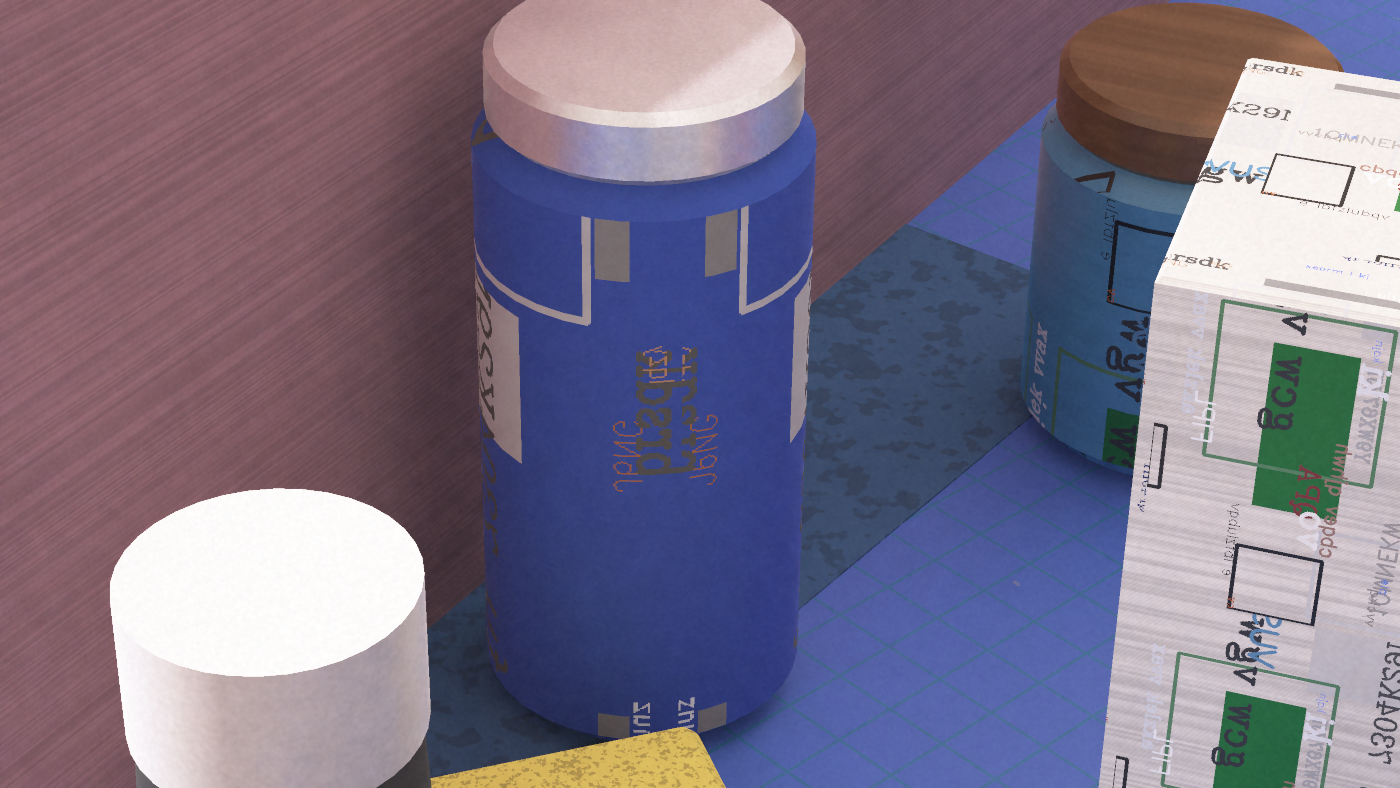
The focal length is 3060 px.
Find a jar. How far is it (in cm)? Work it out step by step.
Position in the image: (643, 356)
Edges: (478, 370), (807, 370)
Size in pixels = 807 - 478 = 329 px
Actual size ~ 6.4 cm
Distance from the camera = focal length * actual size / size in pixels = 3060 * 6.4 / 329 = 59.5 cm
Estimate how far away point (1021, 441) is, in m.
0.73
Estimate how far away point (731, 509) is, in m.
0.60
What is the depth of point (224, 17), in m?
0.54
